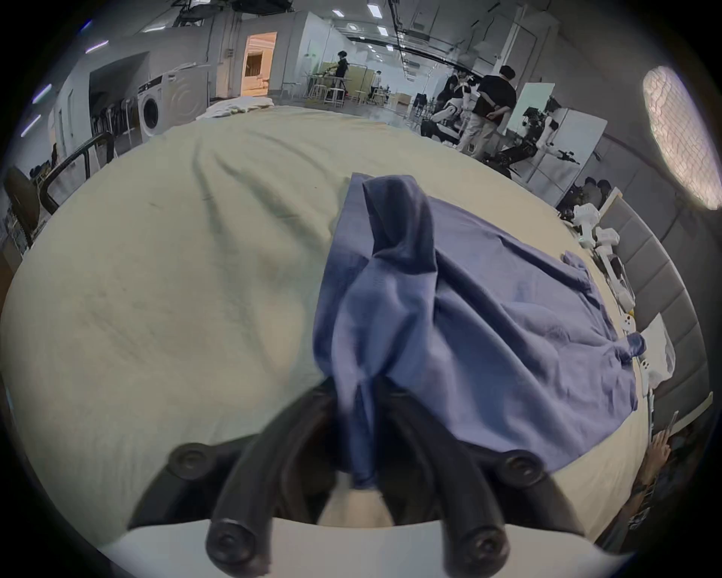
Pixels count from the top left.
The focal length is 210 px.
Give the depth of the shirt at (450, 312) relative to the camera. 5.4 inches
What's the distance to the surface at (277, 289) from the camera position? 5.3 inches
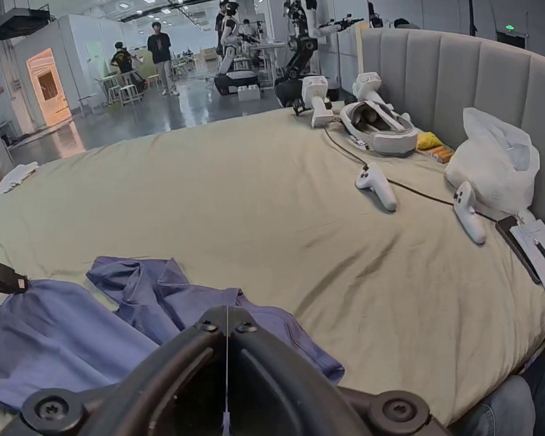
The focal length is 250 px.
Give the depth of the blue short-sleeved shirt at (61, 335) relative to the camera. 10.3 inches
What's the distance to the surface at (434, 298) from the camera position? 12.5 inches
